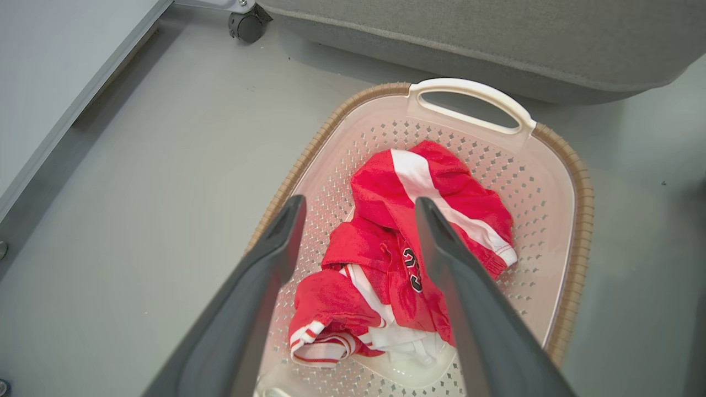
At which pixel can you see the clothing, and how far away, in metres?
[440,193], 0.320 metres

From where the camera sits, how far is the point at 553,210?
0.237 metres

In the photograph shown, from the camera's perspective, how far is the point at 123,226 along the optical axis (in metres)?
0.433

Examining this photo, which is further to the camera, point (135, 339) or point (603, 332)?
point (135, 339)

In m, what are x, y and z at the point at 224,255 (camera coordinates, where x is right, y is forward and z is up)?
(-0.187, 0.392, -0.096)

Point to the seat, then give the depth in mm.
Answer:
(496, 32), 271 mm

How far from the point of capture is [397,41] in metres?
0.343

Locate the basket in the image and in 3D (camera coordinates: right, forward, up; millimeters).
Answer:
[582, 181], at (180, 206, 7)

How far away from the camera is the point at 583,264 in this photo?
187 millimetres

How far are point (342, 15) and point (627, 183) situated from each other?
16.93 inches

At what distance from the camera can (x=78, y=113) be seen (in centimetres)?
45.6

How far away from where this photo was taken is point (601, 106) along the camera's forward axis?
0.376 metres

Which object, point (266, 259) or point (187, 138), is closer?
point (266, 259)

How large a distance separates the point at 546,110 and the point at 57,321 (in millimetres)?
818

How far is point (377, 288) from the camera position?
26.4cm

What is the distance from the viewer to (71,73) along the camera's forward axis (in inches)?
16.85

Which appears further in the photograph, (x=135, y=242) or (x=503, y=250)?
(x=135, y=242)

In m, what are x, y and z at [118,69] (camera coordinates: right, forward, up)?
(-0.459, 0.507, 0.237)

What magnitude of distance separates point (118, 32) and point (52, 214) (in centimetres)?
35.5

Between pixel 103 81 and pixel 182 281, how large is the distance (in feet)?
1.324
